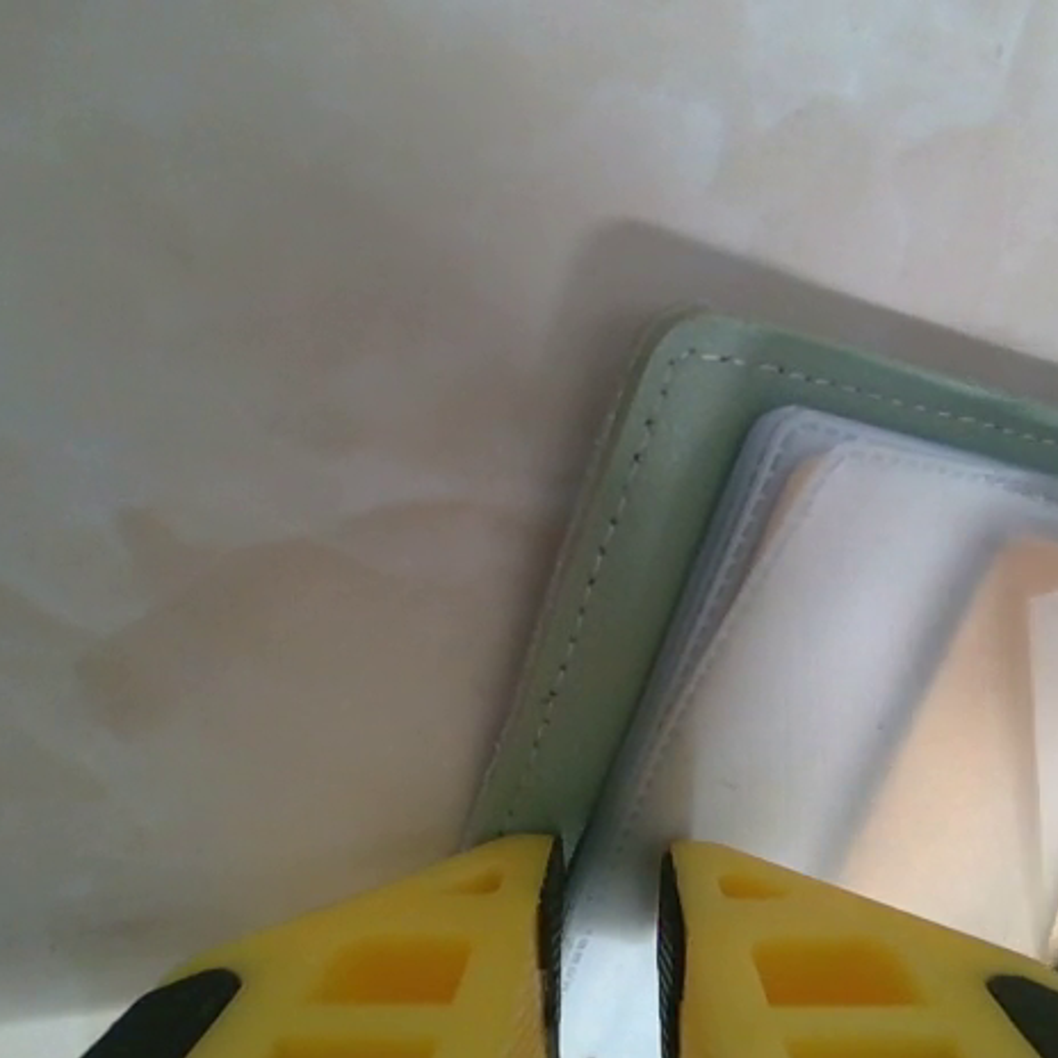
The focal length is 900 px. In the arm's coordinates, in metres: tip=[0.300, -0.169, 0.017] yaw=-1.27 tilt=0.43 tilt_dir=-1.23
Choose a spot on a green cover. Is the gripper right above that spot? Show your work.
Green cover: at (714, 375)
Going straight down, the gripper lands at: (611, 880)
Gap right in the picture: about 0.012 m
Gap up in the picture: about 0.052 m
Picture right, in the arm's axes = (cos(yaw), sin(yaw)) = (cos(-1.27), sin(-1.27)) = (0.296, -0.955)
Picture up, in the arm's axes = (-sin(yaw), cos(yaw)) = (0.955, 0.296)
Move = gap right * picture right + gap up * picture up = 0.012 * (0.296, -0.955) + 0.052 * (0.955, 0.296) = (0.053, 0.004) m
Goal = tip + move = (0.300, -0.169) + (0.053, 0.004) = (0.353, -0.165) m
Length of the move = sqrt(0.053^2 + 0.004^2) = 0.053 m
Lined up (within 0.02 m)? 0.053 >= 0.02, so no
